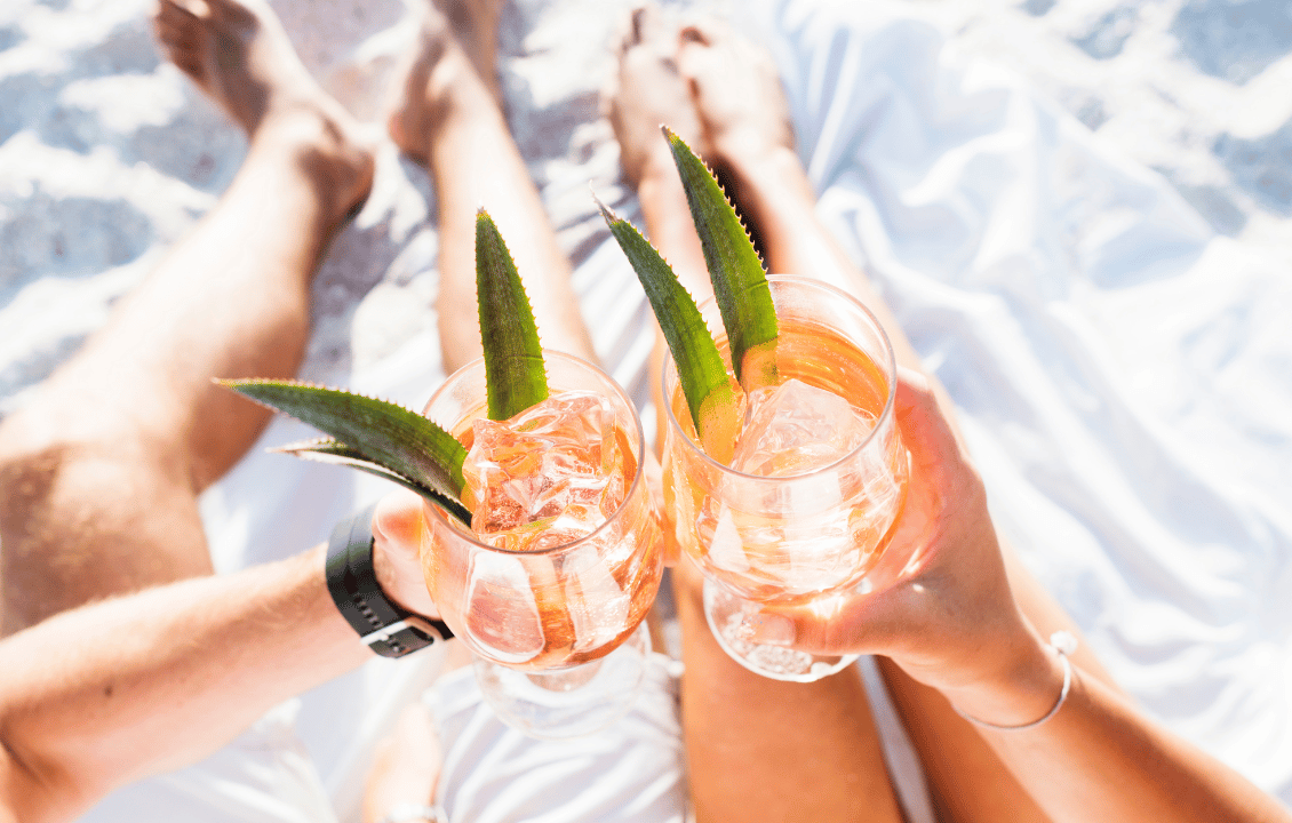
In the real world, how wide is the black smartwatch? -> Approximately 2.2 centimetres
Tell me which of the black smartwatch and the green aloe leaf garnish at (685,343) is more distant from the lens. -> The black smartwatch
What is the distance between the camera and the silver bracelet at (1062,652)? -> Approximately 54.0 centimetres
